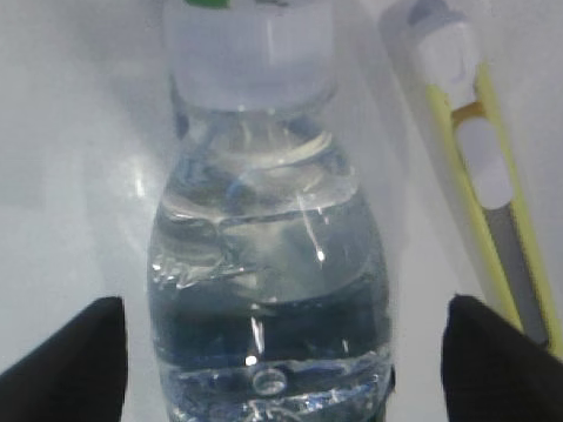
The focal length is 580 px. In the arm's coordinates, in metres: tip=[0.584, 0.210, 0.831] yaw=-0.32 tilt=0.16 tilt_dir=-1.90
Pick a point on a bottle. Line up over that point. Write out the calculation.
Bottle: pixel (268, 279)
Where the gripper would land: (286, 304)
Gap right in the picture ≈ -0.004 m
Gap up in the picture ≈ 0.003 m
Picture right, in the arm's axes = (cos(yaw), sin(yaw)) = (cos(-0.32), sin(-0.32)) = (0.949, -0.315)
Picture up, in the arm's axes = (-sin(yaw), cos(yaw)) = (0.315, 0.949)
Move = gap right × picture right + gap up × picture up = -0.004 × (0.949, -0.315) + 0.003 × (0.315, 0.949) = (-0.003, 0.004) m
New position = tip + move = (0.584, 0.210) + (-0.003, 0.004) = (0.581, 0.214) m
Distance to move = √((-0.003)² + 0.004²) = 0.005 m
Lined up already (within 0.02 m)? 0.005 < 0.02, so yes
